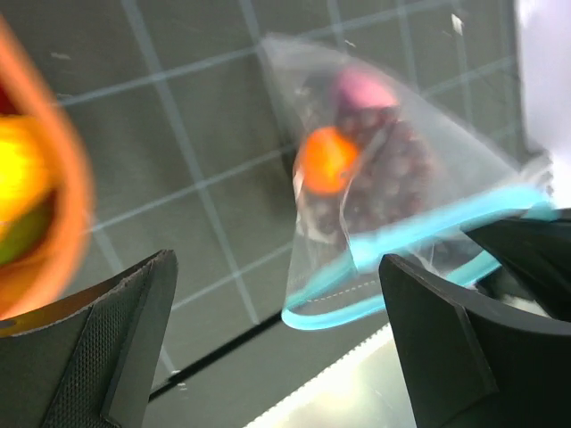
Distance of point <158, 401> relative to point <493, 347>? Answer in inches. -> 15 in
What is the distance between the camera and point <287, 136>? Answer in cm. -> 40 cm
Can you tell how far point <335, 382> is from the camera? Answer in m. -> 0.49 m
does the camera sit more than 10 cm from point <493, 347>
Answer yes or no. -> No
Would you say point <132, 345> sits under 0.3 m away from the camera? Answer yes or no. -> Yes
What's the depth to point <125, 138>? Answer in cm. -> 32 cm
